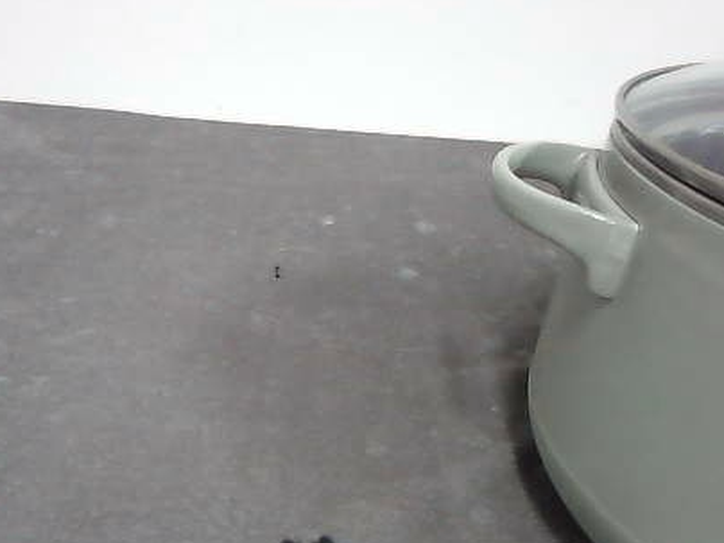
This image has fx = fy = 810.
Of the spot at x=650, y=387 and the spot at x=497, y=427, the spot at x=650, y=387 is higher.
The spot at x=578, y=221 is 12.2 cm above the table.
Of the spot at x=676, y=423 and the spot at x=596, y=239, the spot at x=596, y=239 is higher.
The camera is 21.0 cm above the table.
